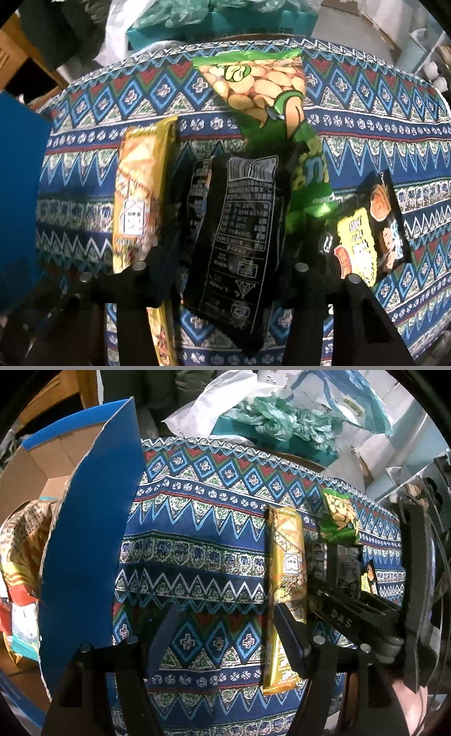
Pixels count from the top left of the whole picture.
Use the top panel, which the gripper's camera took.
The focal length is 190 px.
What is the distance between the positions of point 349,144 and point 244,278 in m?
0.144

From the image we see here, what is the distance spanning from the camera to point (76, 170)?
0.471 ft

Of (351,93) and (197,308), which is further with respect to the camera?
(351,93)

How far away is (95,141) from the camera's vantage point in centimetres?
15.2

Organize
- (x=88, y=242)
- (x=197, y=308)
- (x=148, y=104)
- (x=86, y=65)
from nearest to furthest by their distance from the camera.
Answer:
(x=197, y=308) < (x=88, y=242) < (x=148, y=104) < (x=86, y=65)

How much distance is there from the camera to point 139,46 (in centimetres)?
23.5

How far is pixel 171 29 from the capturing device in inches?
8.29

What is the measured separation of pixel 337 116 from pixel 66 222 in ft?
0.905

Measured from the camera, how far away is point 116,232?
0.110 m

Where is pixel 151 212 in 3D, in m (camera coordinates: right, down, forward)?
(-0.046, 0.019, 0.110)

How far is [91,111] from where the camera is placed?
158 mm

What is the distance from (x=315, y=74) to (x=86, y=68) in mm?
592

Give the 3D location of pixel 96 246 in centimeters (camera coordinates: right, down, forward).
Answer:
(-11.5, 5.7, 13.1)

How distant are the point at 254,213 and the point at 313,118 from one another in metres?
0.115

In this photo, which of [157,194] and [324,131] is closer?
[157,194]

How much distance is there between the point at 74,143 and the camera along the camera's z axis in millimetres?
149

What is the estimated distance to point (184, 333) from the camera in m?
0.116

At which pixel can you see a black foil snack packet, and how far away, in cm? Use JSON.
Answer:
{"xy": [241, 237], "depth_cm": 8.1}
